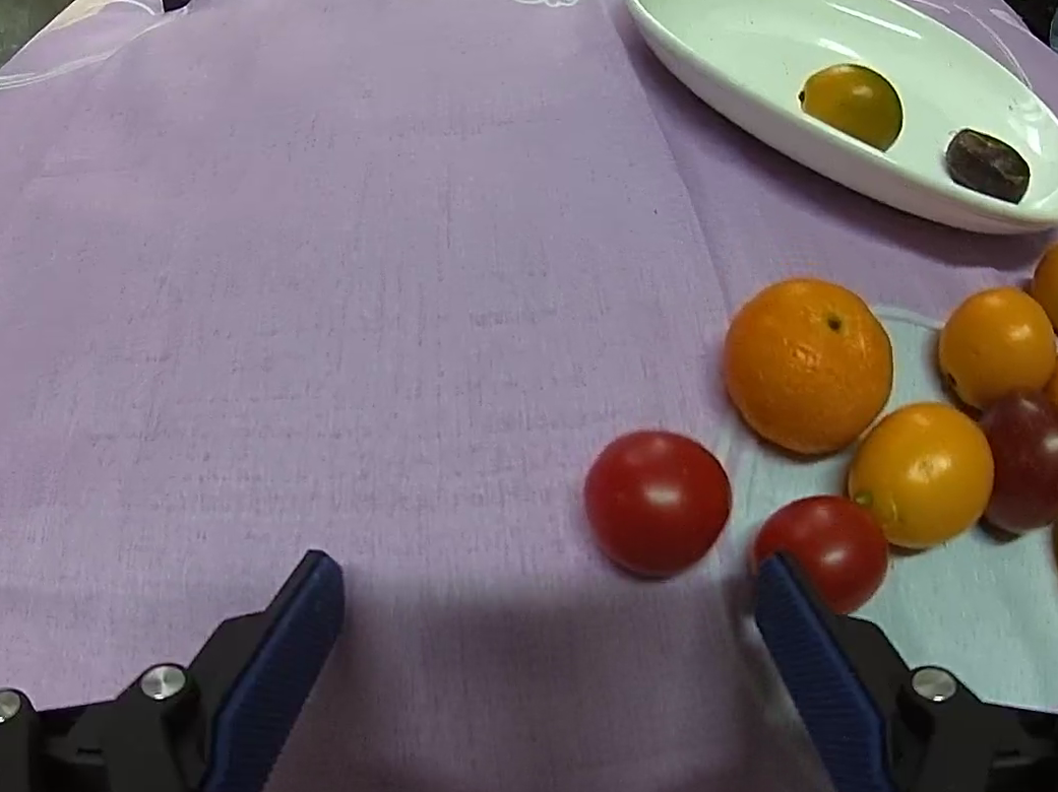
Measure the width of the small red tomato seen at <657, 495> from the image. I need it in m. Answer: 0.029 meters
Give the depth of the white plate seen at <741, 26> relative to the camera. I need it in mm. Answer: 291 millimeters
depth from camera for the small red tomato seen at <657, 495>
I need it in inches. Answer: 4.6 inches
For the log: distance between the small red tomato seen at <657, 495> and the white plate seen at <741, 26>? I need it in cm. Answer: 29.4 centimeters
